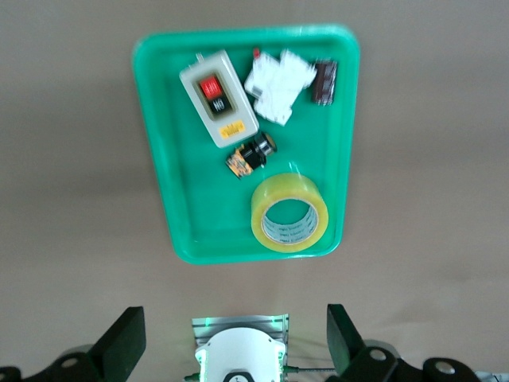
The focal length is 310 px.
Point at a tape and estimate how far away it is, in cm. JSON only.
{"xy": [296, 236], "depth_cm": 47.2}
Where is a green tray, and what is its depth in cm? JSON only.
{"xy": [205, 200], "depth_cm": 47.1}
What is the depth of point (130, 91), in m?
0.387
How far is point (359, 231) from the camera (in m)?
0.515
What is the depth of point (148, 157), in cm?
43.2
